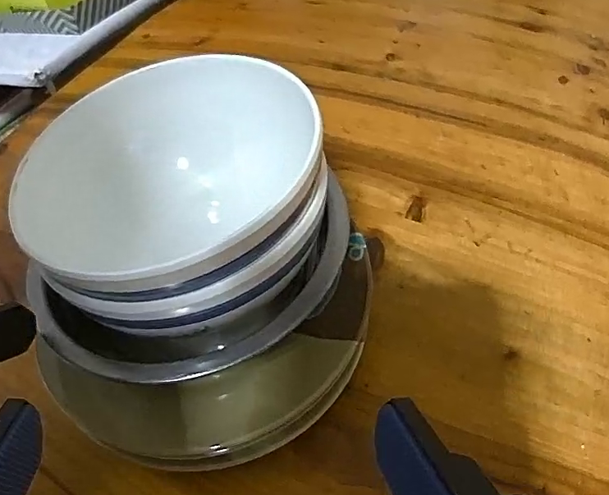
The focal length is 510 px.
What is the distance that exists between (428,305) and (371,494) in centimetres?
9.0

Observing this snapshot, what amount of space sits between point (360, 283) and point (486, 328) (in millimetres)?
67

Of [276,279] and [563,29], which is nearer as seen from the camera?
[276,279]

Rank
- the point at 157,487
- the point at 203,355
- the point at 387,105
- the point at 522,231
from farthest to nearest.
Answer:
1. the point at 387,105
2. the point at 522,231
3. the point at 157,487
4. the point at 203,355

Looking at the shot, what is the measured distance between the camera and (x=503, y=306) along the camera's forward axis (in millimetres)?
223

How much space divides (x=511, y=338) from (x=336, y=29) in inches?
12.34

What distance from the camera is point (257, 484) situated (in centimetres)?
18.0

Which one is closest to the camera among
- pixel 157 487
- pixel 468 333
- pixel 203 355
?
pixel 203 355

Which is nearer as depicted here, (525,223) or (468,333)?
(468,333)

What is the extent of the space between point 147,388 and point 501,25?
42.3 cm

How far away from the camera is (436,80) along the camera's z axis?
0.350 m

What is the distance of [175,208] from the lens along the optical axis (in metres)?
0.199

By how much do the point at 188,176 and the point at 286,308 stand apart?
0.260ft

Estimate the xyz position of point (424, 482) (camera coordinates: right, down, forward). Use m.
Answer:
(0.026, 0.046, 0.091)

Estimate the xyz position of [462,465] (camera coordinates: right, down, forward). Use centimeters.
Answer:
(3.3, 4.2, 9.1)

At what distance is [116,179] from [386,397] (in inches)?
5.57

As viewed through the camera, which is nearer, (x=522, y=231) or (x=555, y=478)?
(x=555, y=478)

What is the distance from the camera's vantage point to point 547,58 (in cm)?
36.6

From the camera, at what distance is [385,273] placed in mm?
241

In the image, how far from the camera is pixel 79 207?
0.174 metres

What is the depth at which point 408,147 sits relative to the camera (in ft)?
0.988

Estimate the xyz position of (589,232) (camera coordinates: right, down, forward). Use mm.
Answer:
(158, -9, 246)

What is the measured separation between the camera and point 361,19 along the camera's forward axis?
16.84 inches
